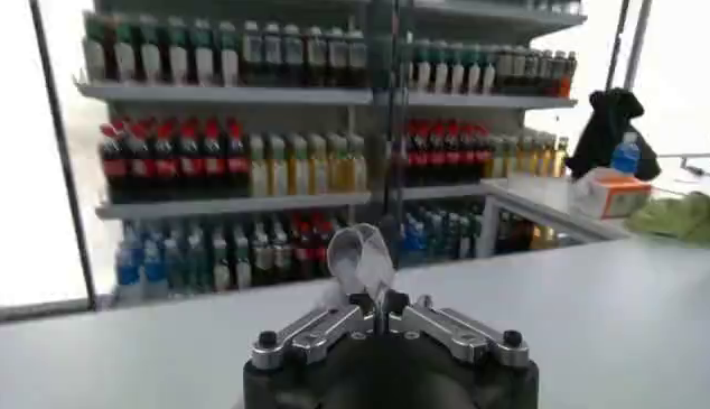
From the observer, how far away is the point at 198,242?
1.237 metres

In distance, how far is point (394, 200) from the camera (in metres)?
1.336

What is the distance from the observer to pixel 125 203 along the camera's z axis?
1143 millimetres

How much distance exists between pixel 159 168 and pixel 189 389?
0.953 metres

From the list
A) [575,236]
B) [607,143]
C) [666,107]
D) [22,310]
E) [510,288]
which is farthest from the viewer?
[666,107]

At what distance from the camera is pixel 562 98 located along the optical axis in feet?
5.327

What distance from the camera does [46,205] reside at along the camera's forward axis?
1.614 meters

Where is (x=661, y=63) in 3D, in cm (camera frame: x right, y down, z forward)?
(240.5, -110.8, 289.0)

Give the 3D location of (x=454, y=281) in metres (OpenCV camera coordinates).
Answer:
(0.163, 0.127, 0.606)

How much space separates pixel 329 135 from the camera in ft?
4.633

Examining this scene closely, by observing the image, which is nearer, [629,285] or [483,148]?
[629,285]

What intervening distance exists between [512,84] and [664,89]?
2281 millimetres

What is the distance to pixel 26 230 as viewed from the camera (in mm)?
1614

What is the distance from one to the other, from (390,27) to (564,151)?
1009 mm

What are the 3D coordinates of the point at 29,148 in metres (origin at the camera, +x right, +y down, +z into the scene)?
(-1.366, -0.235, 1.547)

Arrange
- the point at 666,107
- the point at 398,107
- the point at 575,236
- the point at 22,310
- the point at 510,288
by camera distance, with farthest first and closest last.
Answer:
the point at 666,107, the point at 22,310, the point at 398,107, the point at 575,236, the point at 510,288

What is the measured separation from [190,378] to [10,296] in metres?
1.900

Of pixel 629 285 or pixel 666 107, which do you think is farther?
pixel 666 107

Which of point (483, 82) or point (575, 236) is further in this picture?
point (483, 82)

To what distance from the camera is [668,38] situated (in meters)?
2.807

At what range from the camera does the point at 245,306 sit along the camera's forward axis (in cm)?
51.8

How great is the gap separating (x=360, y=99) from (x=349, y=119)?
1.139 ft

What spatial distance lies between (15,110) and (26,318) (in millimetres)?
931
